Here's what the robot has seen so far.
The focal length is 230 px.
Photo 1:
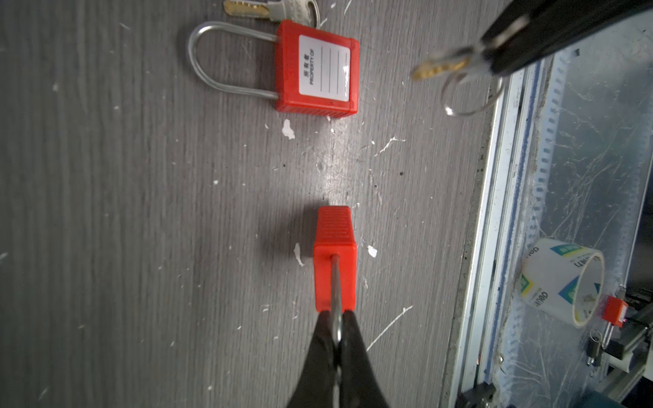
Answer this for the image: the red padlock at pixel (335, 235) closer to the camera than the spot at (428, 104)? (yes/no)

Yes.

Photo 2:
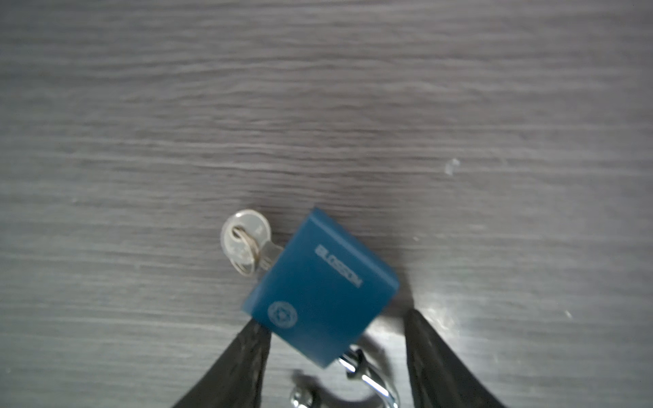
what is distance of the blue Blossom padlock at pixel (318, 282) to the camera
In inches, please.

3.1 inches.

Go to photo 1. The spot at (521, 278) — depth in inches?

10.9 inches.

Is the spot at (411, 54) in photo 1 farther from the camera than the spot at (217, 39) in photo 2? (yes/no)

Yes.

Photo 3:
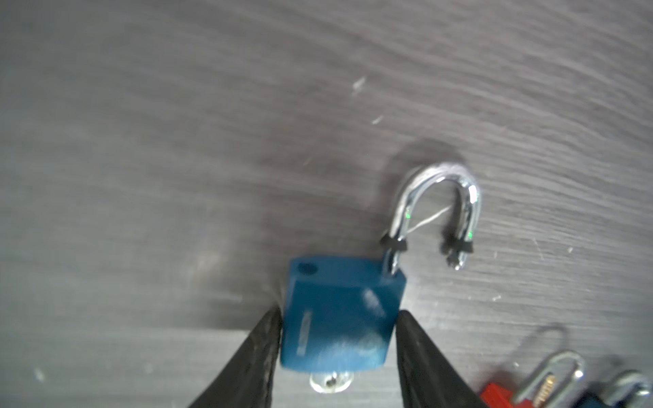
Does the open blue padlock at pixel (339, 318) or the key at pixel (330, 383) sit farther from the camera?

The key.

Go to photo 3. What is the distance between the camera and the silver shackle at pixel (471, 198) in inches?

3.6 inches.

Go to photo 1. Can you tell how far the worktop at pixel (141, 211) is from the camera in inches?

4.4 inches.

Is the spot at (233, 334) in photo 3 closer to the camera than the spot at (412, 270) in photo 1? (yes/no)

Yes.

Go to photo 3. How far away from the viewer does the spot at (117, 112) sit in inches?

2.6 inches.

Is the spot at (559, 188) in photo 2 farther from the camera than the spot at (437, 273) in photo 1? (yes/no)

No.

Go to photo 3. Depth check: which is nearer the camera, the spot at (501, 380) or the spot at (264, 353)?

The spot at (264, 353).

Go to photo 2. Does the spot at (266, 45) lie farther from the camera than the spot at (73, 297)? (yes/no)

No.

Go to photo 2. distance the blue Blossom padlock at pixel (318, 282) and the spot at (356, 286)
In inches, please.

0.5 inches.

